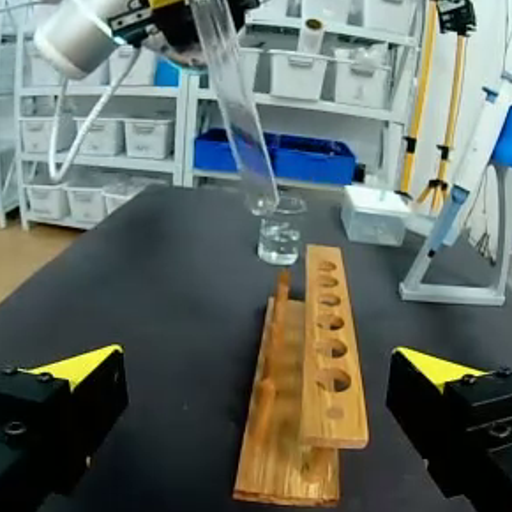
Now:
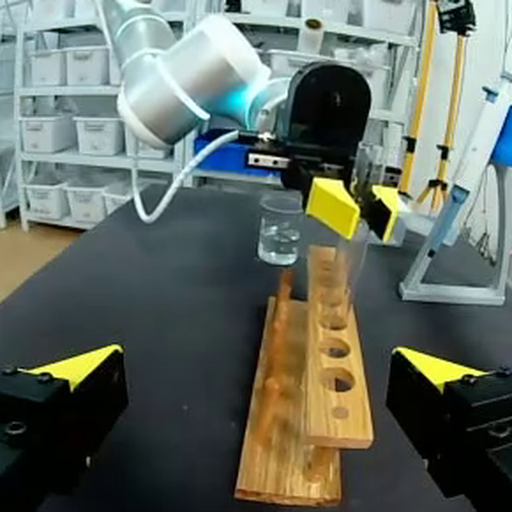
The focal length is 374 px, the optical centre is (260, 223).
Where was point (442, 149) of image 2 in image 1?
[442, 149]
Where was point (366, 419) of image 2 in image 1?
[361, 419]
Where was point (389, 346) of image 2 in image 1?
[388, 346]
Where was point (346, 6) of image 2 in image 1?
[347, 6]
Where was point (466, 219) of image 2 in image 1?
[467, 219]
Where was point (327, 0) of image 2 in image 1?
[327, 1]
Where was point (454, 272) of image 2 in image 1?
[454, 272]
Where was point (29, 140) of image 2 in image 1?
[29, 140]
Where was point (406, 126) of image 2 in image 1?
[407, 126]
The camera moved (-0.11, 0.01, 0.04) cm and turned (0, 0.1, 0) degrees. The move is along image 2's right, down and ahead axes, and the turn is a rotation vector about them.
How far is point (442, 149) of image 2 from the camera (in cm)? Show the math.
Match in image 1: (442, 149)
Lens distortion: too large to triangulate
Estimated depth ≈ 187.6 cm
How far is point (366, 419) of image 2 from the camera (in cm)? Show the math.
Match in image 1: (361, 419)
Lens distortion: too large to triangulate
Estimated depth ≈ 17.1 cm
